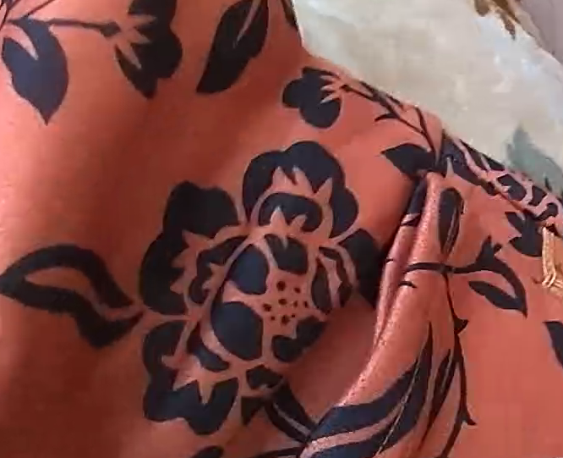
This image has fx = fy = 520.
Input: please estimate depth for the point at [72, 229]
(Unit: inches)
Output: about 3.3 inches
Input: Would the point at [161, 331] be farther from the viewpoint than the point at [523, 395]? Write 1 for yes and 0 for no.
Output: 0
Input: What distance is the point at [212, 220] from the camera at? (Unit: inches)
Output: about 4.6 inches
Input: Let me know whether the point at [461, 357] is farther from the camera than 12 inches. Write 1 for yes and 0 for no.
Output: 0
